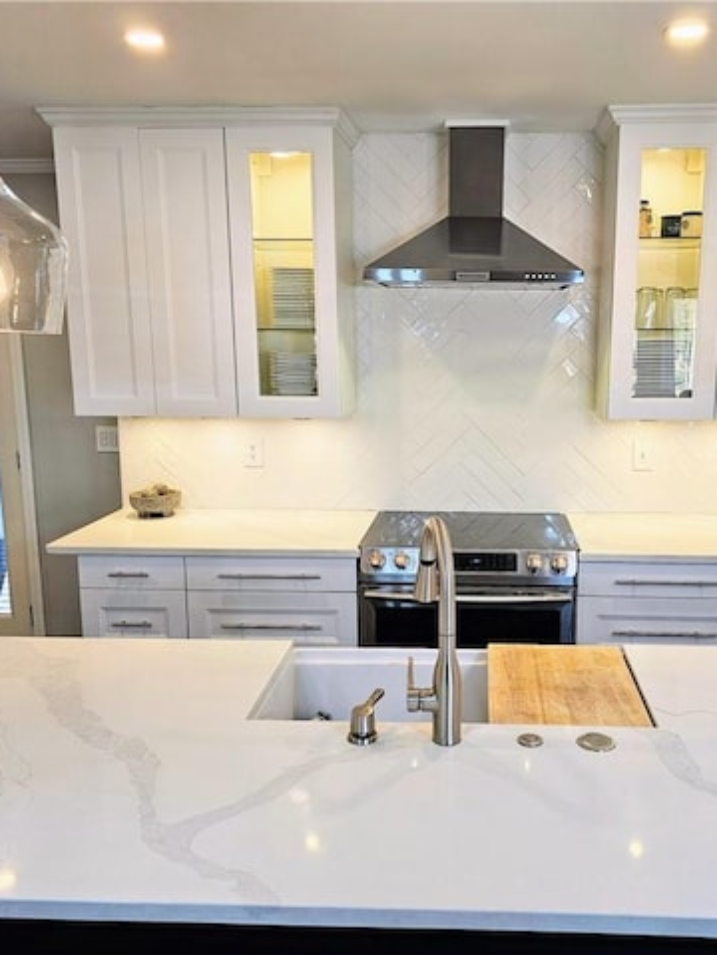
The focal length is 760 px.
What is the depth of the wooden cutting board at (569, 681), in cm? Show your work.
Opposite edges: (486, 685), (638, 687)
True size ≈ 32.0 cm
Size in pixels = sqrt((638 - 486)^2 + (687 - 685)^2) = 152 px
Distance = focal length * true size / size in pixels = 760 * 32.0 / 152 = 160.0 cm
